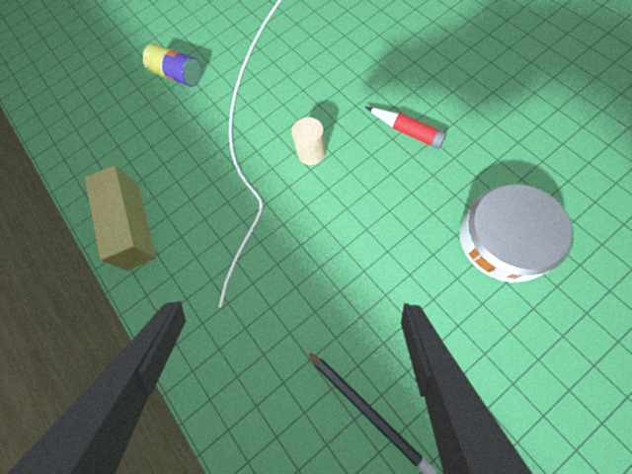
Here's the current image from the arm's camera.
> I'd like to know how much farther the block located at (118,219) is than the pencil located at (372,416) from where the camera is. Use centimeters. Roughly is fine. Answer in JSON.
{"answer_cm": 5}
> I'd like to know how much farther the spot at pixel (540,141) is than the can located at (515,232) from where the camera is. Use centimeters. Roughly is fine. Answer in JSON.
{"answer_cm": 6}
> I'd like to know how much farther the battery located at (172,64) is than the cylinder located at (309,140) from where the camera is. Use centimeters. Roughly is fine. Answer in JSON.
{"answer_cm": 6}
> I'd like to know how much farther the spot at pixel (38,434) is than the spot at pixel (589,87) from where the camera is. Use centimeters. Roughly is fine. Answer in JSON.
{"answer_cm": 11}
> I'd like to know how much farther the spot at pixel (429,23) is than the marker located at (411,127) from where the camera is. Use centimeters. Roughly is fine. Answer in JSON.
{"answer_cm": 6}
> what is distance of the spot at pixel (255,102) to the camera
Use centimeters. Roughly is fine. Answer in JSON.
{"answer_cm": 41}
